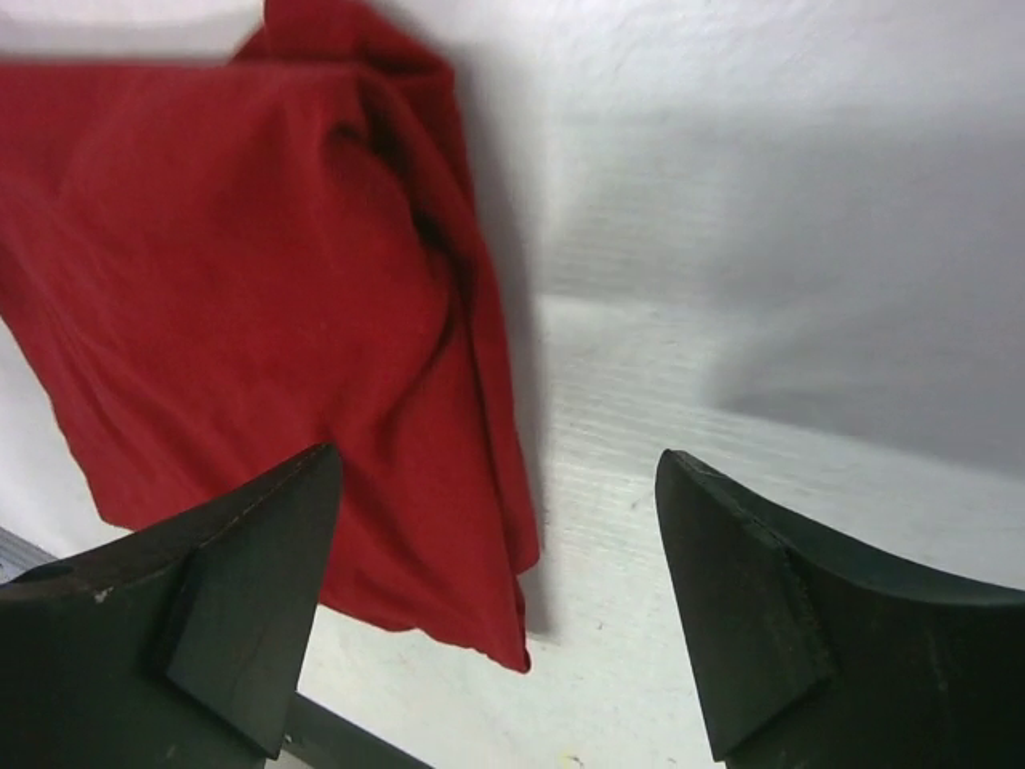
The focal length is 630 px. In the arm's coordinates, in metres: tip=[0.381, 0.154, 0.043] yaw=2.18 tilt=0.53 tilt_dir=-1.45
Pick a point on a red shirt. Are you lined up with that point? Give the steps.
Red shirt: pixel (241, 289)
Where the gripper would land: (565, 373)
Offset right in the image ≈ -0.095 m
Offset up in the image ≈ 0.015 m
Image right, in the arm's axes = (cos(yaw), sin(yaw)) = (cos(2.18), sin(2.18)) = (-0.572, 0.820)
Image up, in the arm's axes = (-sin(yaw), cos(yaw)) = (-0.820, -0.572)
Move = offset right · image right + offset up · image up = -0.095 · (-0.572, 0.820) + 0.015 · (-0.820, -0.572) = (0.042, -0.086) m
Goal = tip + move = (0.381, 0.154) + (0.042, -0.086) = (0.423, 0.068) m
Distance to move = √(0.042² + (-0.086)²) = 0.096 m
Lined up (within 0.02 m)? 0.096 ≥ 0.02, so no
